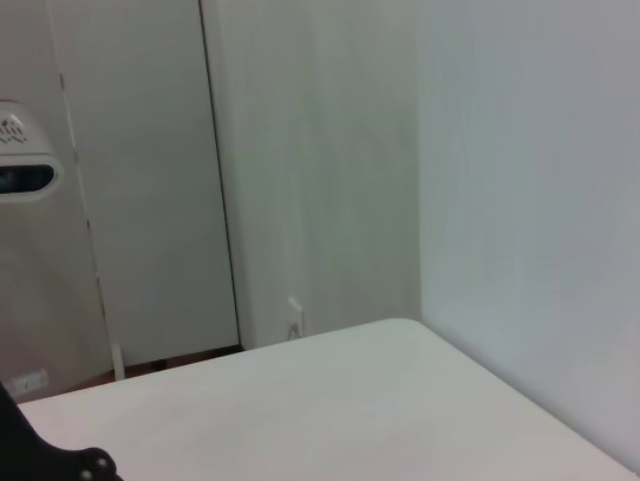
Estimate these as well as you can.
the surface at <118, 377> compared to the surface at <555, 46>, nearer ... The surface at <555, 46>.
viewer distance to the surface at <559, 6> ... 52.2 cm.
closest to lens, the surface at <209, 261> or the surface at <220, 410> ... The surface at <220, 410>.
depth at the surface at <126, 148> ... 206.0 cm.
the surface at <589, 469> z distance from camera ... 53.0 cm.
